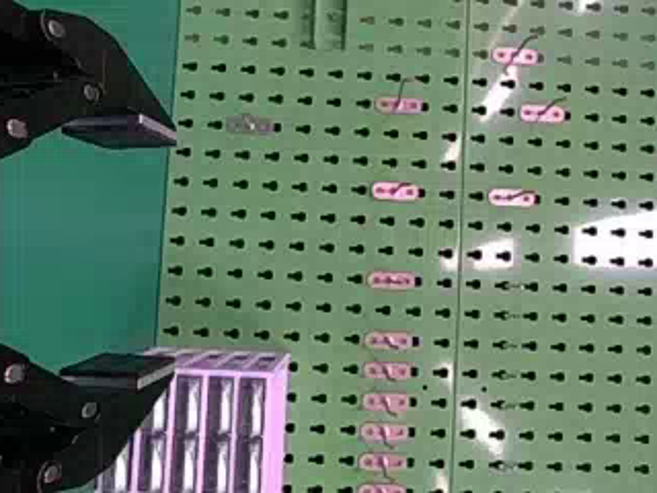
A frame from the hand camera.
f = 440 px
Next: depth of the spot at (292, 370) minus depth of the spot at (142, 430).
(A) 11.4 cm (B) 16.5 cm
Answer: B
Which of the spot at (352, 440) and the spot at (68, 362) is at the greater distance from the camera?
(A) the spot at (68, 362) (B) the spot at (352, 440)
Answer: B
Let me know the depth of the spot at (239, 42).
(A) 77.8 cm (B) 44.0 cm (C) 137.5 cm (D) 24.9 cm
Answer: A
Need depth of the spot at (313, 475) from the camera.
(A) 22.8 cm (B) 40.7 cm (C) 12.7 cm (D) 72.9 cm
Answer: D
The spot at (493, 208) — depth?
(A) 149.3 cm (B) 73.6 cm (C) 36.3 cm
Answer: B
